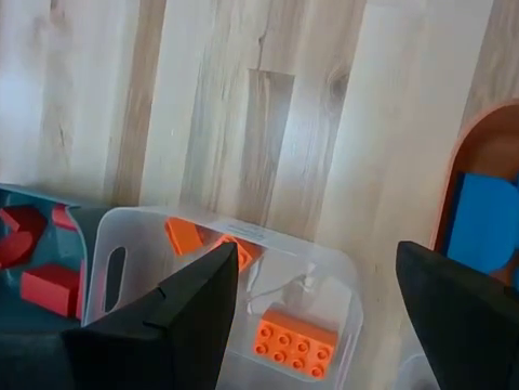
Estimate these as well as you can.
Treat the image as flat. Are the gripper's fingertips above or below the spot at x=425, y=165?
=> In the image, the gripper's fingertips are below the spot at x=425, y=165.
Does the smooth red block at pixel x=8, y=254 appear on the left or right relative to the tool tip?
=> The answer is left.
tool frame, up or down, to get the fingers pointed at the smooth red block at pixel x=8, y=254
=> It's down in the gripper's frame.
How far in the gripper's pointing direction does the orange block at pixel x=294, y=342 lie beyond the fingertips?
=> Around 5.1 inches to go.
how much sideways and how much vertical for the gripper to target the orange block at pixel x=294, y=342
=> Roughly 0.1 inches left and 5.9 inches down.
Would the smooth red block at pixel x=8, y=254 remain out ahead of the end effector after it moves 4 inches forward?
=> yes
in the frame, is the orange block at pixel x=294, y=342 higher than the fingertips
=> No.
